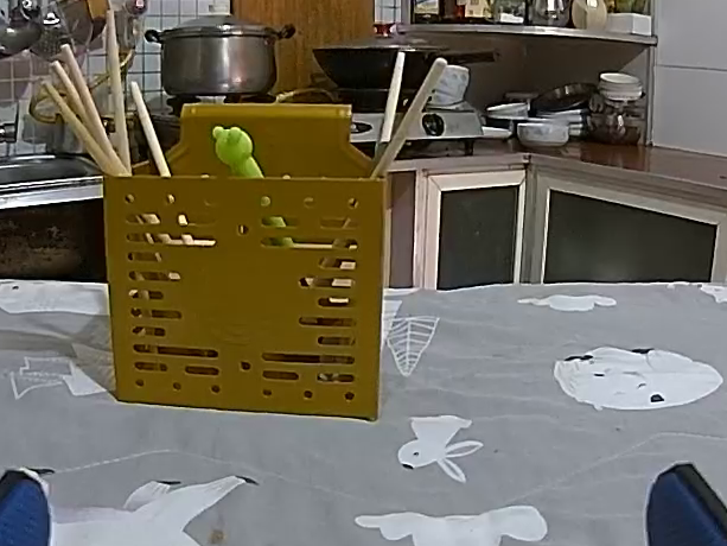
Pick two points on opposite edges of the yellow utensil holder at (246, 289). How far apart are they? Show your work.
Physical span ≈ 15.0 cm
Edges: (108, 258), (384, 263)
Span in pixels = sqrt((384 - 108)^2 + (263 - 258)^2) = 276 px
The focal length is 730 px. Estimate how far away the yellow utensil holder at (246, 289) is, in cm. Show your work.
Distance = focal length * physical span / span in pixels = 730 * 15.0 / 276 = 39.7 cm
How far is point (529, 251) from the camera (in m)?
1.690
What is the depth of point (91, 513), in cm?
29.0
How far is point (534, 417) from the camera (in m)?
0.386
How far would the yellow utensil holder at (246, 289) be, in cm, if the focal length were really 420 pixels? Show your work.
Distance = focal length * physical span / span in pixels = 420 * 15.0 / 276 = 22.8 cm
